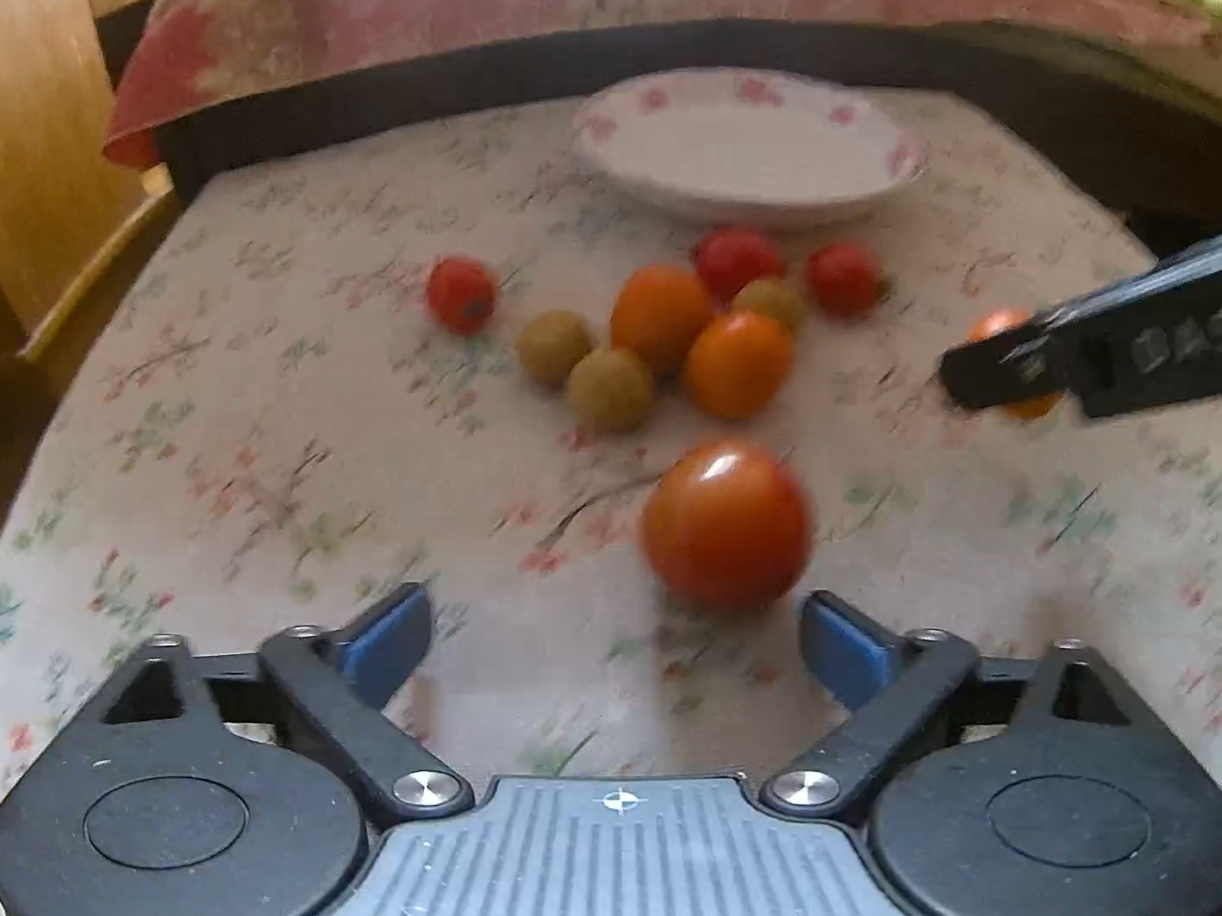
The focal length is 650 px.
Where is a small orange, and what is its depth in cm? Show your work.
Pixel: (738, 367)
Opposite edges: (713, 415), (763, 314)
Span in pixels = sqrt((763 - 713)^2 + (415 - 314)^2) = 113 px
True span: about 3.6 cm
Distance from the camera = focal length * true span / span in pixels = 650 * 3.6 / 113 = 20.7 cm
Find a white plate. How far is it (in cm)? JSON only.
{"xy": [705, 145], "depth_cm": 33.1}
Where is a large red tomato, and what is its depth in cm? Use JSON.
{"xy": [729, 519], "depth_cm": 14.0}
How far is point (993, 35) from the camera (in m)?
0.387
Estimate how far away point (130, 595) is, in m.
0.163
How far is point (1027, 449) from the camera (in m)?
0.195
